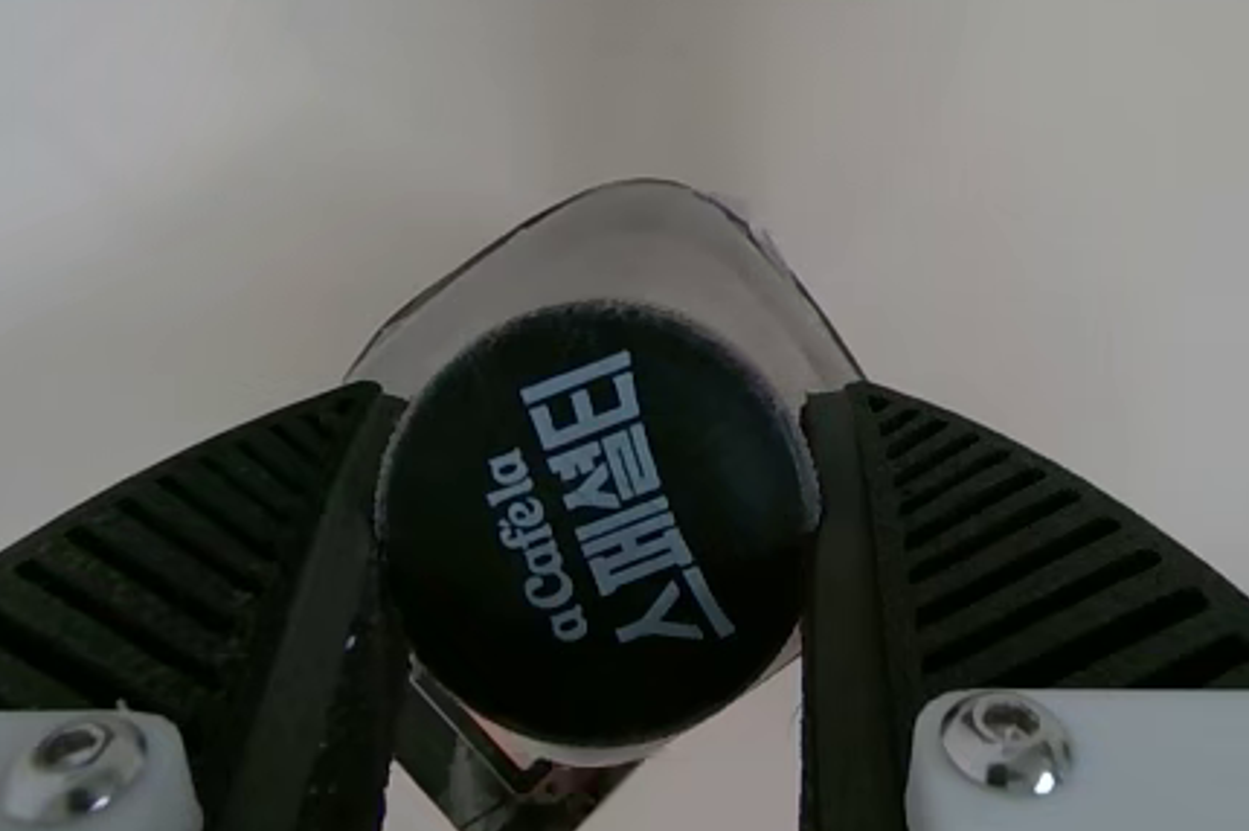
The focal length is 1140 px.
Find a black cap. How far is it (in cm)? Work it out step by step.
Position in the image: (596, 480)
Edges: (556, 743), (631, 305)
Size in pixels = √((631 − 556)² + (743 − 305)²) = 444 px
Physical size ≈ 4.1 cm
Depth = focal length × physical size / size in pixels = 1140 × 4.1 / 444 = 10.5 cm
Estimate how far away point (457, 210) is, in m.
0.306
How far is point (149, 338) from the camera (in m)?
0.291
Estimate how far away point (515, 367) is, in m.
0.100
